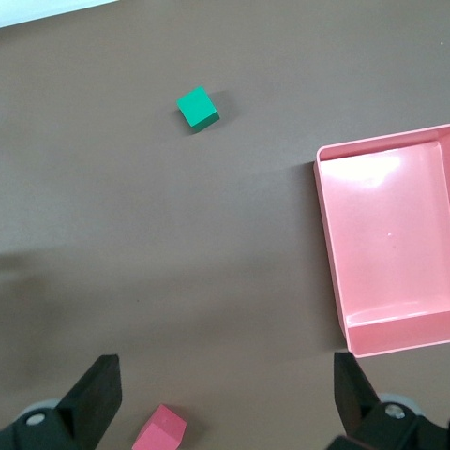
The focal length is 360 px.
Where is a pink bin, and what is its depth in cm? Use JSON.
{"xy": [409, 243], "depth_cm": 62.9}
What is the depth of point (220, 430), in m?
0.66
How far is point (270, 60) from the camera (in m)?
0.61
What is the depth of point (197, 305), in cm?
64.6
